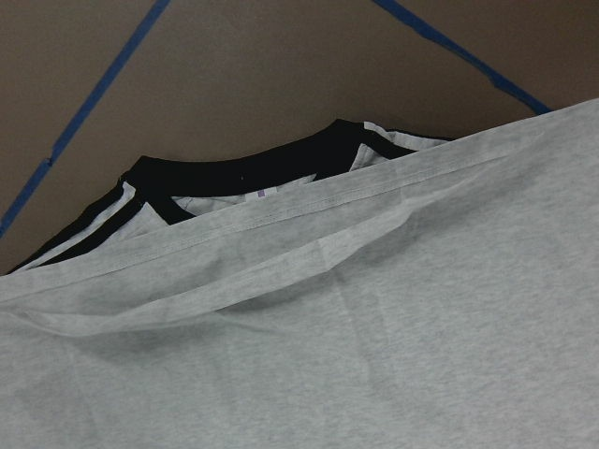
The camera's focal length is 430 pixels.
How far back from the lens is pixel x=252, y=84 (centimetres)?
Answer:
34.5 cm
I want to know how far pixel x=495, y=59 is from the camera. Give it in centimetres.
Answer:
32.1 cm
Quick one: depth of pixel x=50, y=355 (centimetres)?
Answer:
36.0 cm
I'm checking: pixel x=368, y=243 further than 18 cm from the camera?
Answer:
yes
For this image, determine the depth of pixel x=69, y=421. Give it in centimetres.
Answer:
35.6 cm
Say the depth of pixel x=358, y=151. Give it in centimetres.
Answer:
33.2 cm
